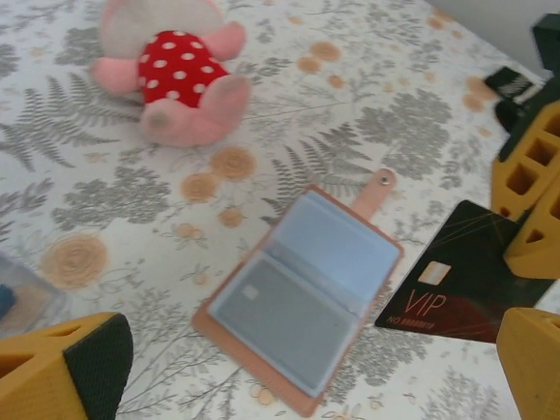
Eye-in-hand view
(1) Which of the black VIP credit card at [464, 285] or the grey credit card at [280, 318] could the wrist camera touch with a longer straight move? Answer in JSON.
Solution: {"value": "the grey credit card"}
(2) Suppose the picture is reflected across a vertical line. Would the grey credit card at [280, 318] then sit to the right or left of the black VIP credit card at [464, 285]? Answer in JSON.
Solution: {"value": "right"}
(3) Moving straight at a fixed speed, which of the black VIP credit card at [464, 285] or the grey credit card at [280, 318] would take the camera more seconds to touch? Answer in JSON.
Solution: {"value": "the grey credit card"}
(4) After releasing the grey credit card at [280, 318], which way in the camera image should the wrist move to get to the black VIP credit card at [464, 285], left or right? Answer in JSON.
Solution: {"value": "right"}
